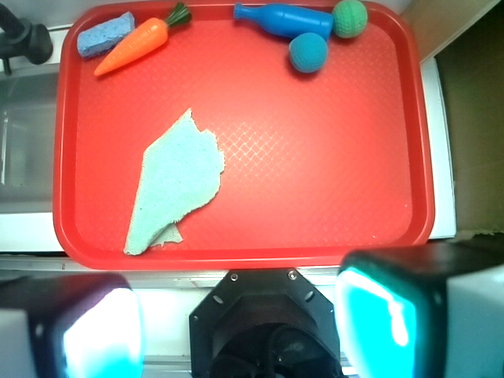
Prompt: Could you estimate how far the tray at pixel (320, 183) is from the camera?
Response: 30.2 cm.

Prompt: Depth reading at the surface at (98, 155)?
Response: 29.5 cm.

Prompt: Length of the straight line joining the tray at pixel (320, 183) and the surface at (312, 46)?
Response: 14.4 cm.

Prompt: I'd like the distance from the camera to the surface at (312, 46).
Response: 27.9 cm.

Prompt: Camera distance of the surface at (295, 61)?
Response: 29.0 cm.

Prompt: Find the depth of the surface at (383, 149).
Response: 30.9 cm.

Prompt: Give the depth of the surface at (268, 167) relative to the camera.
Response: 30.1 cm.

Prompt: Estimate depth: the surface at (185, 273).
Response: 28.7 cm.

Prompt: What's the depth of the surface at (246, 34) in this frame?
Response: 31.6 cm.

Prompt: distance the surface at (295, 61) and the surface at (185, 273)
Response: 25.7 cm.

